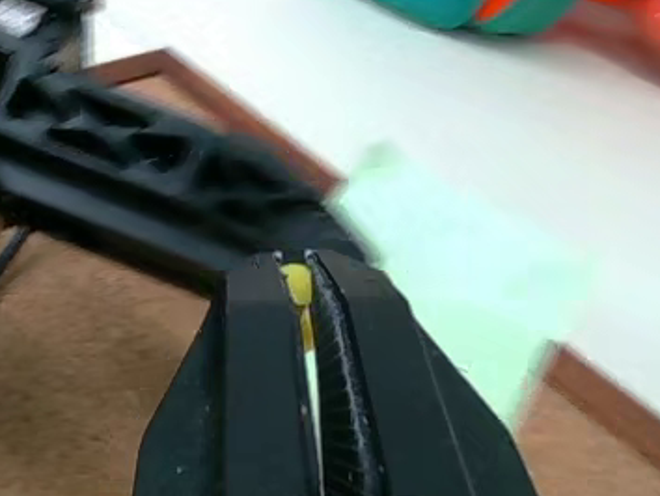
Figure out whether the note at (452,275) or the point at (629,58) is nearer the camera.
note at (452,275)
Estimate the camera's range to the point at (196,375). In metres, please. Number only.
0.072
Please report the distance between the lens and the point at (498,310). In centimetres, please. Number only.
15.3
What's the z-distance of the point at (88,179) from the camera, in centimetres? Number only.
12.6
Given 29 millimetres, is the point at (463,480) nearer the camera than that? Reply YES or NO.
NO
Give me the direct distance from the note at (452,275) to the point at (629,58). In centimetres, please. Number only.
42.1
